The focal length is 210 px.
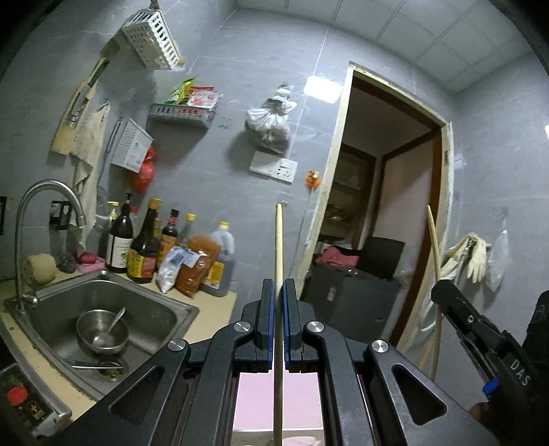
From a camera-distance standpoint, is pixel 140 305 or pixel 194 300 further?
pixel 194 300

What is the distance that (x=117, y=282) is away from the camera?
1.588ft

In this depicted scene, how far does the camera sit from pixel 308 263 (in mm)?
812

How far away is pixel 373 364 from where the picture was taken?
56mm

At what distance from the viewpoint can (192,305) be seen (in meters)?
0.541

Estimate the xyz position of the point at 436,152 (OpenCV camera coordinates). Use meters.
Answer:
(0.990, -0.485, 0.948)

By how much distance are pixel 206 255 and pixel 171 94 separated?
0.721m

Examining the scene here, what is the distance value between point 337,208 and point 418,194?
92.8cm

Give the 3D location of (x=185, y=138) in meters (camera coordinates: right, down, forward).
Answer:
(-0.364, -0.375, 0.740)

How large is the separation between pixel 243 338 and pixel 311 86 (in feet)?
3.280

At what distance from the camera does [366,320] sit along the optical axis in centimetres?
121.6

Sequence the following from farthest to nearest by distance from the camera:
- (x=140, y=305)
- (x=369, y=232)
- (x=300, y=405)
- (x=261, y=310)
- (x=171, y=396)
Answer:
(x=369, y=232)
(x=140, y=305)
(x=300, y=405)
(x=261, y=310)
(x=171, y=396)

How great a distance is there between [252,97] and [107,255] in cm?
81.3

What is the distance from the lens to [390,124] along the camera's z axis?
1635mm

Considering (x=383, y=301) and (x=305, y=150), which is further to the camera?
(x=383, y=301)

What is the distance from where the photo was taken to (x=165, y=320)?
0.483 m

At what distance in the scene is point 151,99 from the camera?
1.941 ft
